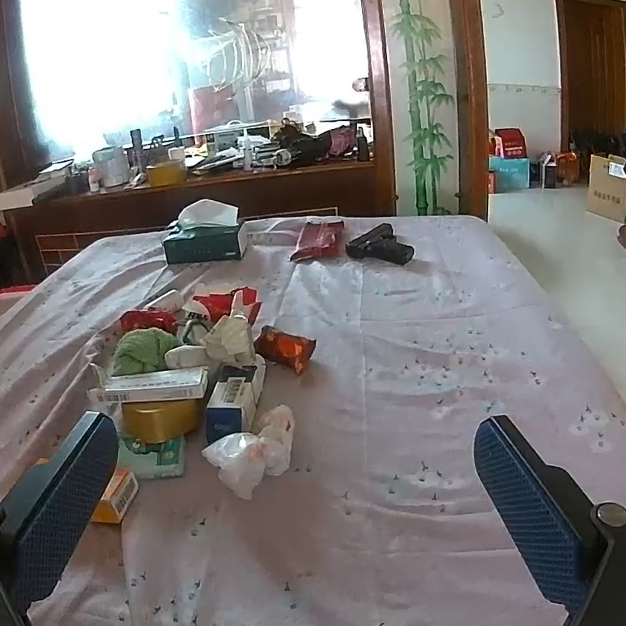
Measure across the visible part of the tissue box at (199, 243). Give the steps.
Actual span ≈ 15.8 cm
Endpoints: (163, 247), (246, 240)
Apparent span = √((246 − 163)² + (247 − 240)²) = 83 px
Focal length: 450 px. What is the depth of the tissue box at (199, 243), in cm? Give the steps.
Distance from the camera = focal length × actual span / apparent span = 450 × 15.8 / 83 = 85.7 cm
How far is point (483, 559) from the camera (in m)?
0.246
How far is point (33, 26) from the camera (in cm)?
125.8
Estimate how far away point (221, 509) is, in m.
0.322
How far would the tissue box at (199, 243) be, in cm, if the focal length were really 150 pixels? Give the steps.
Distance from the camera = focal length × actual span / apparent span = 150 × 15.8 / 83 = 28.6 cm
